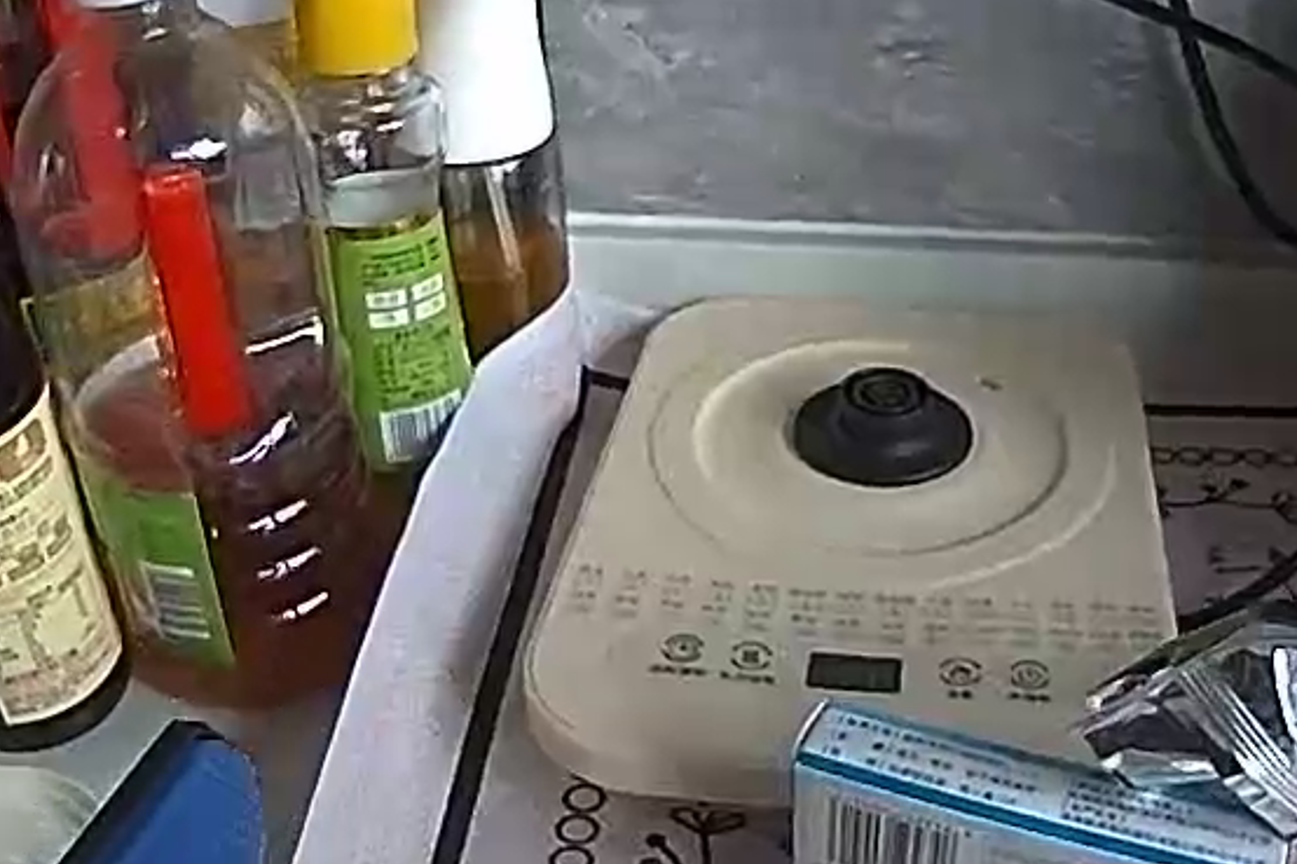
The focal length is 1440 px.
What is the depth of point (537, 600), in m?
0.417
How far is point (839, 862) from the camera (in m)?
0.299
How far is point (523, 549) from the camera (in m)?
0.442
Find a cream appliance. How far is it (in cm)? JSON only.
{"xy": [909, 513], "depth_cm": 42.1}
